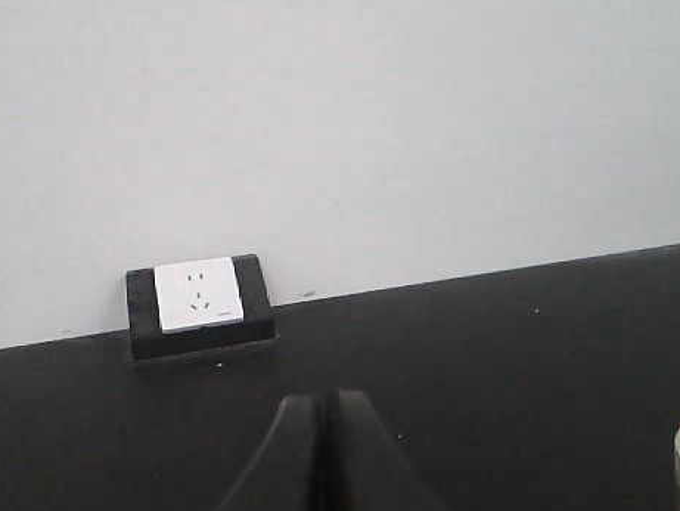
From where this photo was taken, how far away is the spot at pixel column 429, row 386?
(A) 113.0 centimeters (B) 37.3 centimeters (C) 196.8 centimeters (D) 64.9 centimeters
D
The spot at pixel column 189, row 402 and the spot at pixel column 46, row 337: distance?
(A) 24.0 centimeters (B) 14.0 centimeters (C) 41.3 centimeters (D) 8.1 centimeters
A
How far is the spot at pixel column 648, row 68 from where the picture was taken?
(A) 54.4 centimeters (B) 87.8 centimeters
B
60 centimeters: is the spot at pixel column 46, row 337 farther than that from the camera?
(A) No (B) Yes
B
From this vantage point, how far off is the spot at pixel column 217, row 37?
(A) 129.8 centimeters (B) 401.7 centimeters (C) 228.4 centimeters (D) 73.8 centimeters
D
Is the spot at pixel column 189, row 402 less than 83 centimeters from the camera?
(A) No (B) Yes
B
